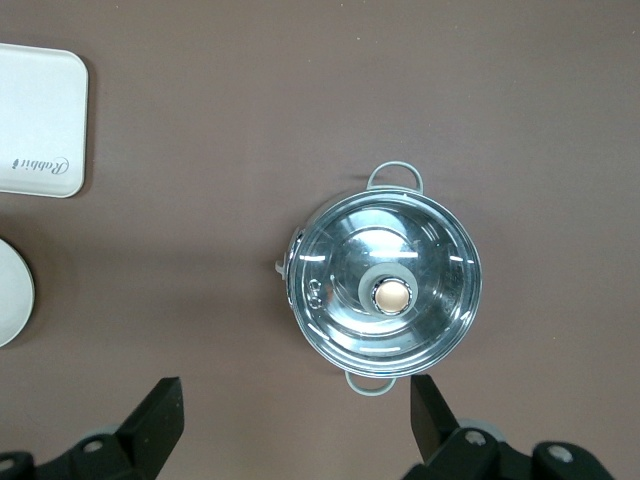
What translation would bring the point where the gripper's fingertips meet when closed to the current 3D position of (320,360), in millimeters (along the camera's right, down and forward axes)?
(8, 135, 469)

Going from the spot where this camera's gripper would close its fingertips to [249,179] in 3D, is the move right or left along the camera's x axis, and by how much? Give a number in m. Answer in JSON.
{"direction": "left", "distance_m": 0.103}

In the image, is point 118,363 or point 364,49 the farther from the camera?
point 118,363

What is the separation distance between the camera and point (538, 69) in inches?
23.11

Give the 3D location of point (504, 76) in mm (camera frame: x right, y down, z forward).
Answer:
(279, -253, 588)

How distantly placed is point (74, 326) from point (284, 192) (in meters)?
0.408

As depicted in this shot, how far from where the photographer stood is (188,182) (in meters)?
0.604

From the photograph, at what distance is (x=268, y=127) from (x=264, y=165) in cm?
5.8

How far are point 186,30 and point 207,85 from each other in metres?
0.087

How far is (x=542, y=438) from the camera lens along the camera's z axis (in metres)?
0.644

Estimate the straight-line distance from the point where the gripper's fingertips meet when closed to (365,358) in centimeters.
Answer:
38.1

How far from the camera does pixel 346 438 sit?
2.115 feet

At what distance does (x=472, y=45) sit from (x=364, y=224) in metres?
0.320

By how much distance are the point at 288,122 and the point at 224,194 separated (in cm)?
15.0

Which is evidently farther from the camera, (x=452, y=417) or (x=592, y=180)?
(x=592, y=180)

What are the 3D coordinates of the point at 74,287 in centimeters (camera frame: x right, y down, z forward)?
(-40.1, 7.4, 62.1)

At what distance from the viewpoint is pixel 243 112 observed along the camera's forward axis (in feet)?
1.949

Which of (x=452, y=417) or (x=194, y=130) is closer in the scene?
(x=452, y=417)

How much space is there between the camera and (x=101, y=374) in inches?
24.98

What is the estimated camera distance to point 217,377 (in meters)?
0.634

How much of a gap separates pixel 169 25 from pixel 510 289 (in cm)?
67.2

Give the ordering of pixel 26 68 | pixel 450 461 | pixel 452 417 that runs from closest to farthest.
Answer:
pixel 450 461
pixel 452 417
pixel 26 68

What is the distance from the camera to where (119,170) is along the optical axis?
0.603 meters

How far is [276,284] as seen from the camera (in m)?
0.620

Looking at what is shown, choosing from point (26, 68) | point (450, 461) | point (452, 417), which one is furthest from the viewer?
point (26, 68)

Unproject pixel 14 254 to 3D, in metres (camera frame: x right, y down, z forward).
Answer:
(-0.479, 0.020, 0.596)

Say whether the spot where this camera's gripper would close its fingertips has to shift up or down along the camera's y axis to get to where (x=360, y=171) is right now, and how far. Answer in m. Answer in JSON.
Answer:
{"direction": "up", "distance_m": 0.169}
